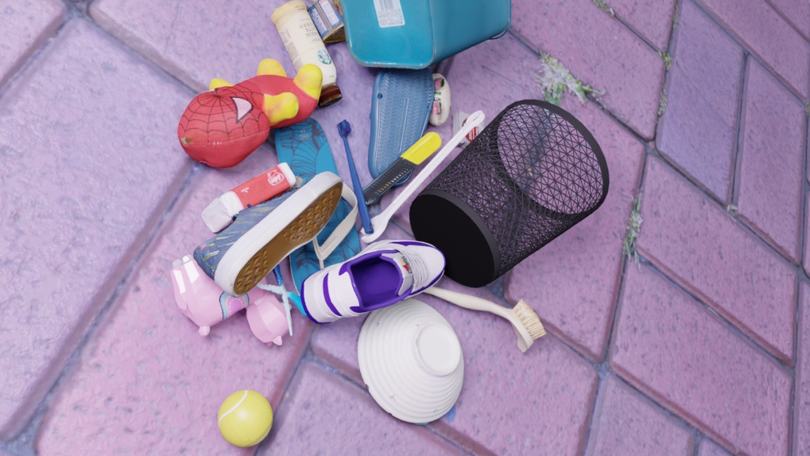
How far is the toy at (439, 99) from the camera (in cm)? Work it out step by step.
Edges: (441, 74), (437, 126)
True size across the line of sight ≈ 8.7 cm
Size in the image = √((441 - 437)² + (126 - 74)²) = 52 px
Focal length ≈ 730 px
Depth = focal length · true size / size in the image = 730 · 8.7 / 52 = 122.1 cm
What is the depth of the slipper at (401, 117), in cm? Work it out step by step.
Edges: (383, 68), (377, 177)
True size across the line of sight ≈ 17.0 cm
Size in the image = √((383 - 377)² + (177 - 68)²) = 109 px
Depth = focal length · true size / size in the image = 730 · 17.0 / 109 = 113.9 cm
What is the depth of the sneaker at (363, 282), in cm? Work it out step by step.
Edges: (303, 309), (442, 253)
True size across the line of sight ≈ 20.2 cm
Size in the image = √((442 - 303)² + (309 - 253)²) = 150 px
Depth = focal length · true size / size in the image = 730 · 20.2 / 150 = 98.3 cm
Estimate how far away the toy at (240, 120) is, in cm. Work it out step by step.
Edges: (183, 150), (315, 65)
True size across the line of sight ≈ 21.1 cm
Size in the image = √((315 - 183)² + (150 - 65)²) = 157 px
Depth = focal length · true size / size in the image = 730 · 21.1 / 157 = 98.1 cm
